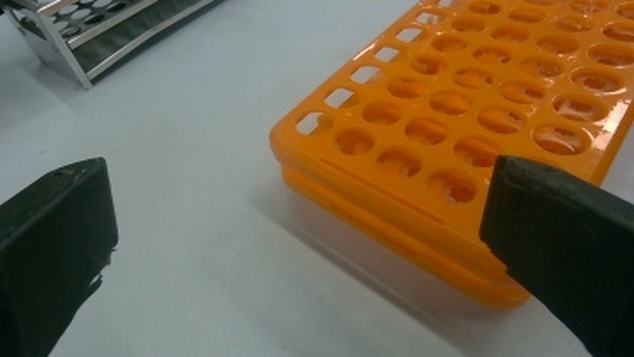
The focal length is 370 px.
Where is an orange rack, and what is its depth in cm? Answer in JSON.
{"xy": [474, 96], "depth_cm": 17.1}
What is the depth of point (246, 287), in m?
0.18
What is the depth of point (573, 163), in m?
0.14
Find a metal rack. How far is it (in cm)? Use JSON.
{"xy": [122, 7], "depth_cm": 33.0}
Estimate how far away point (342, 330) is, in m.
0.16
